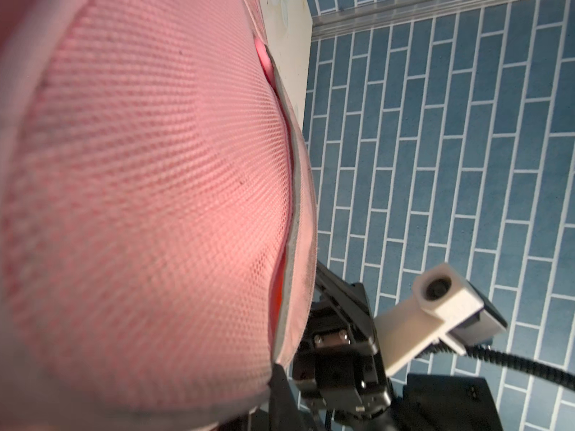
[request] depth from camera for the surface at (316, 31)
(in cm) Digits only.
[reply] 62.3
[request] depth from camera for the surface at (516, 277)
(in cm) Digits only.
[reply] 53.2
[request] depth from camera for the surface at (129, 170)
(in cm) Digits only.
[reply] 4.9
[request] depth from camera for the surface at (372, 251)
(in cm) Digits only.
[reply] 61.3
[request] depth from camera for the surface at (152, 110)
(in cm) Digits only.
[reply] 5.4
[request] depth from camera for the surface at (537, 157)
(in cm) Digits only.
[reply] 52.9
